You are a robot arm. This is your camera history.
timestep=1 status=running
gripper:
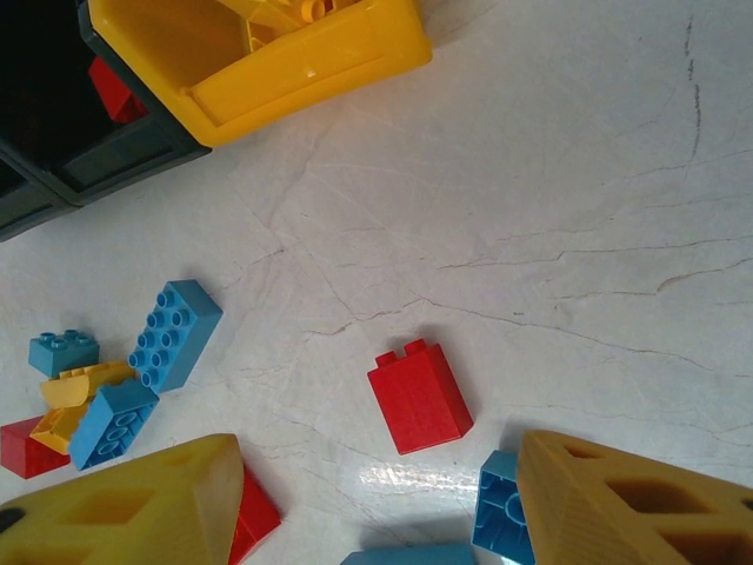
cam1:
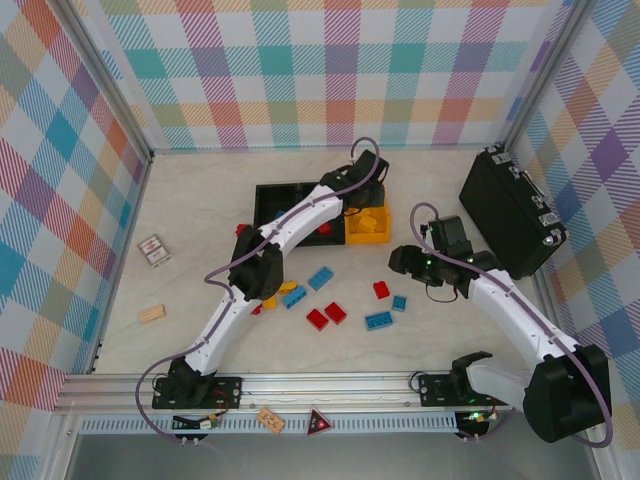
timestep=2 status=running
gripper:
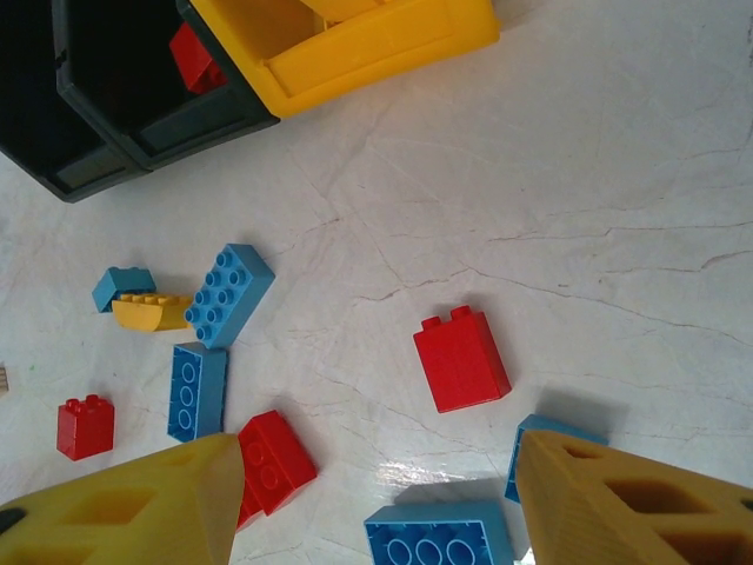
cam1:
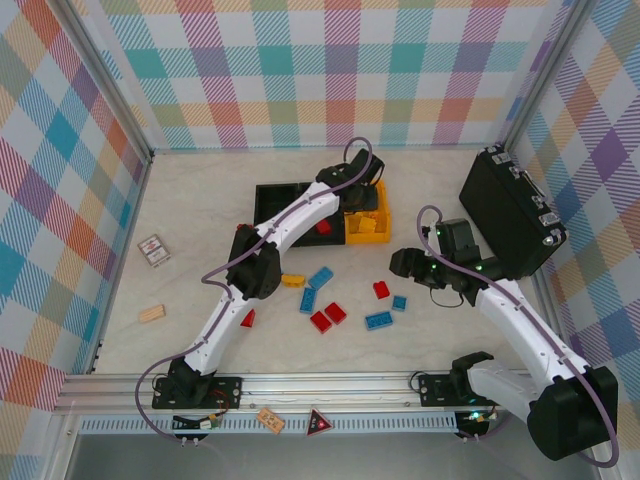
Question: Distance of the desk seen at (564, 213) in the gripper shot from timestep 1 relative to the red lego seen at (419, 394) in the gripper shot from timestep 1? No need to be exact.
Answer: about 9 cm

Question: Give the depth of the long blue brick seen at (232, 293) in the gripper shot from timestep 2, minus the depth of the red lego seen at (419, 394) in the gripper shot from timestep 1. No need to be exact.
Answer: 9 cm

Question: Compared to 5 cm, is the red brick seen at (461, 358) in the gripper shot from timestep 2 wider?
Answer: no

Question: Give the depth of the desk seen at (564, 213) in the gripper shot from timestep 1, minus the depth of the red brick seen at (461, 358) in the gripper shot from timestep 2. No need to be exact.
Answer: -3 cm

